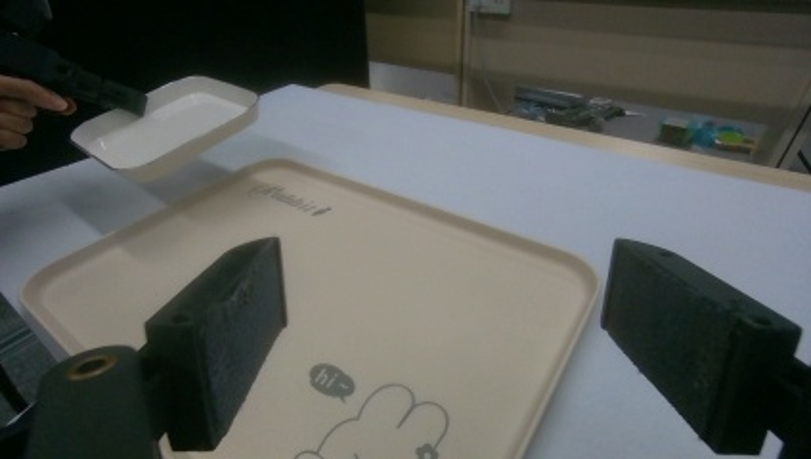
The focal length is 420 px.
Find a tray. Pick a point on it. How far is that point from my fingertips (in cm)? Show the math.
Where the fingertips would meet: pixel (437, 253), depth ≈ 11.2 cm
Tray: pixel (201, 109), depth ≈ 45.8 cm
Forward = object depth − fingertip depth = 45.8 − 11.2 = 34.6 cm
Right of the fingertips ≈ -23.3 cm
Down from the fingertips ≈ -13.8 cm
Straight-line distance = √(forward² + right² + down²) = √(34.6² + (-23.3)² + (-13.8)²) = 43.9 cm
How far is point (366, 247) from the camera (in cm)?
36.4
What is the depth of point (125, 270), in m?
0.346
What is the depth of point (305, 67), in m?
0.968
